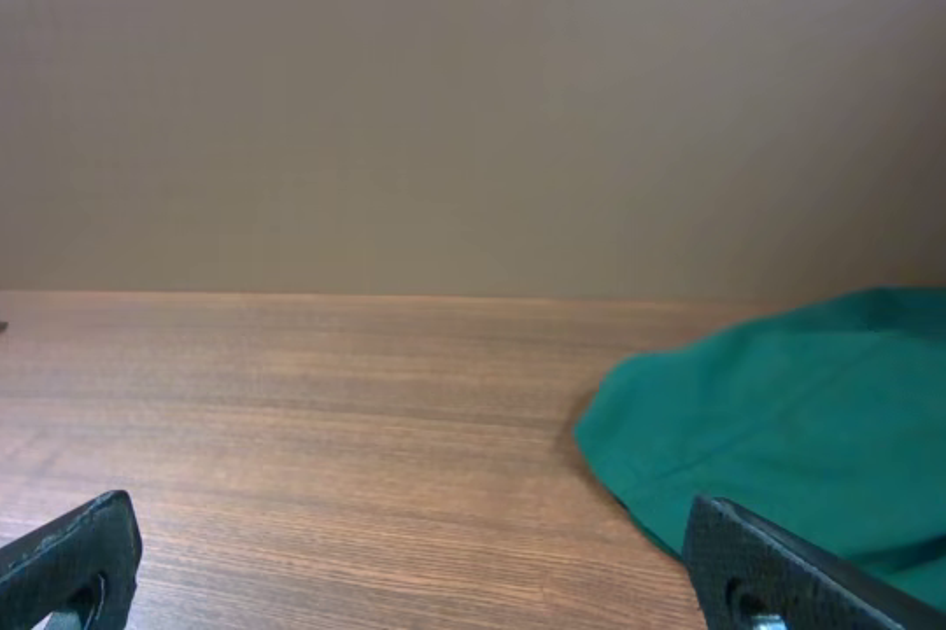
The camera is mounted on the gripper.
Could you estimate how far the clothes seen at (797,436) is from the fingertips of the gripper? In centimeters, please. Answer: Approximately 32.4 cm
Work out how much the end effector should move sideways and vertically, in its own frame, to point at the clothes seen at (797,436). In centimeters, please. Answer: Right: 21.7 cm, down: 13.2 cm
